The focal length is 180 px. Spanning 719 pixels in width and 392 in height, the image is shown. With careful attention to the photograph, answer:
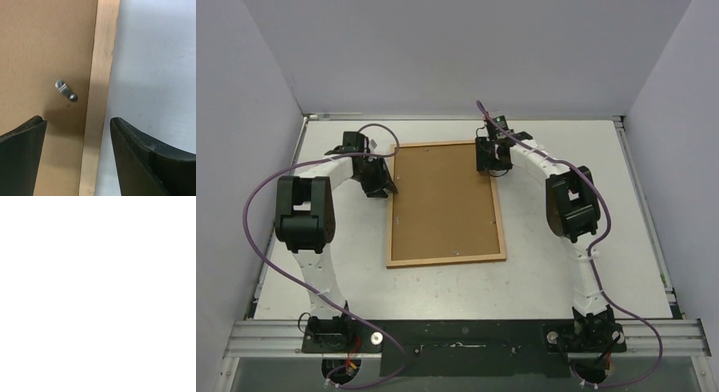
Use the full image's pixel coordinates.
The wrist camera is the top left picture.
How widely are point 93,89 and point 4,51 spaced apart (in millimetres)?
84

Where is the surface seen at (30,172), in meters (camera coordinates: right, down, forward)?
(-0.041, 0.045, 0.104)

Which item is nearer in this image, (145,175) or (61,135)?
(145,175)

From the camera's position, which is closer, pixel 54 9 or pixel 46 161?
pixel 54 9

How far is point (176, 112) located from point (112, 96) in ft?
0.186

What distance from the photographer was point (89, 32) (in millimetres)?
142

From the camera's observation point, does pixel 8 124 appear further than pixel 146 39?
Yes

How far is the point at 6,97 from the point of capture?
15.9 centimetres

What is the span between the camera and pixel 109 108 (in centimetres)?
15.9

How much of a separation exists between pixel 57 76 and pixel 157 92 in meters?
0.087

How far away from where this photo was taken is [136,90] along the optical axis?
6.07 inches

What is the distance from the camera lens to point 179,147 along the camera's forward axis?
168 millimetres

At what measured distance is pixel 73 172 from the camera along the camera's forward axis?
0.180 m

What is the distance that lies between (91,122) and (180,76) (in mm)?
82

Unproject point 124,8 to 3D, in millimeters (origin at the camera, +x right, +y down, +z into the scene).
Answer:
(19, -68, 137)

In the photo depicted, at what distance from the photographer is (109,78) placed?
0.497 ft

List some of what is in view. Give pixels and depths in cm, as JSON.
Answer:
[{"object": "turn clip", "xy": [66, 91], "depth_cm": 15.4}]

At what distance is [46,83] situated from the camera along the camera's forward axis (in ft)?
0.506
